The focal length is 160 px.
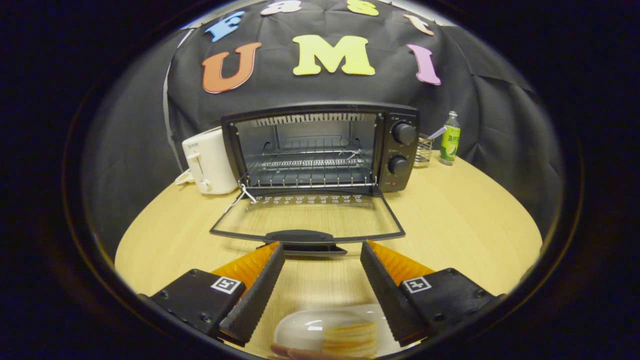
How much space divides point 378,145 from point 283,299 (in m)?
0.272

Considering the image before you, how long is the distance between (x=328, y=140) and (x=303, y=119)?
0.210m

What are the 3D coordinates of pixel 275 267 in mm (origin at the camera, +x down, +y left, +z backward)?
(75, 39, -113)

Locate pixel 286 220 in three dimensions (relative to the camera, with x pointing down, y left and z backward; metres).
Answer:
(0.063, 0.061, -0.257)

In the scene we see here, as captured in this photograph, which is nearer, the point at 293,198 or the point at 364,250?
the point at 364,250

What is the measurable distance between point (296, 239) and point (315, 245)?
0.023 metres

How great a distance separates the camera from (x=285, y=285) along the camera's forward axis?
0.498 feet

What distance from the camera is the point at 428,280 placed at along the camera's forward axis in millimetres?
62

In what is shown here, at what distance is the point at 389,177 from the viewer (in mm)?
268

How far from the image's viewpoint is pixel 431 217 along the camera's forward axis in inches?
9.41

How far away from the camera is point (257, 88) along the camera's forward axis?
0.491 metres

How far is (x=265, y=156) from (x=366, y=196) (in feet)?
0.802

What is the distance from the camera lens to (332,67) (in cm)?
47.8

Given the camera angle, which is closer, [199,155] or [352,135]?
[199,155]

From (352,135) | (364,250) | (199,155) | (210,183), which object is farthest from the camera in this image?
(352,135)

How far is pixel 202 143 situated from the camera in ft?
0.801

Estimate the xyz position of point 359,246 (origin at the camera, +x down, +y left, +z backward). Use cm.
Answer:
(9.2, -4.8, -20.3)

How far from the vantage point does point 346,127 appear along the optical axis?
0.409m

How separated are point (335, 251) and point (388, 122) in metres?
0.212

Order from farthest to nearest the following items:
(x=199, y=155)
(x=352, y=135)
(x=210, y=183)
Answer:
(x=352, y=135) > (x=210, y=183) > (x=199, y=155)

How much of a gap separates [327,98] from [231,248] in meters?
0.613

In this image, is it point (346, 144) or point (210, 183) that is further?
point (346, 144)

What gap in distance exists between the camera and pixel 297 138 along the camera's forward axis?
427mm
